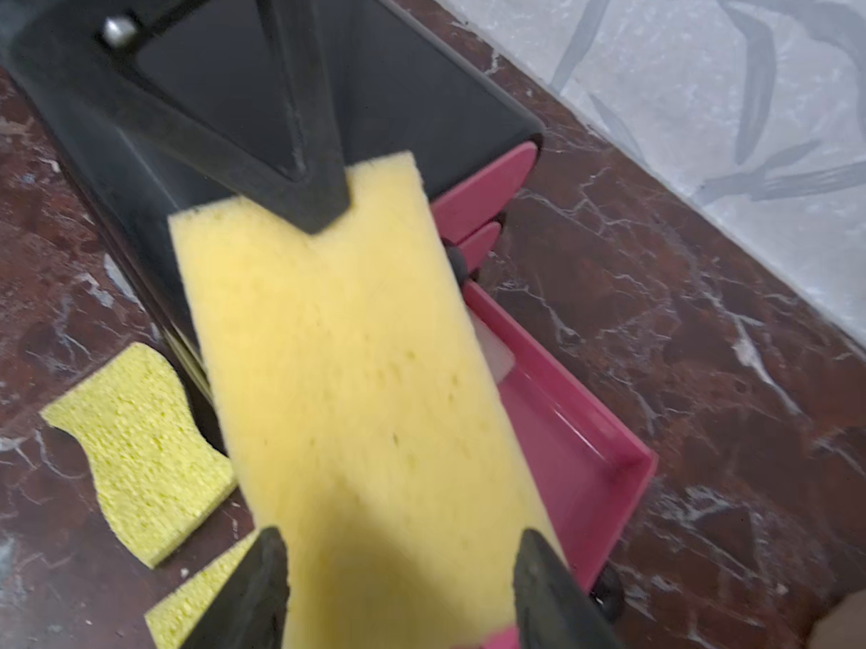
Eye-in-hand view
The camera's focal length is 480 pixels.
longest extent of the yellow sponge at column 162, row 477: 11 cm
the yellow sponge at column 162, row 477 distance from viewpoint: 27 cm
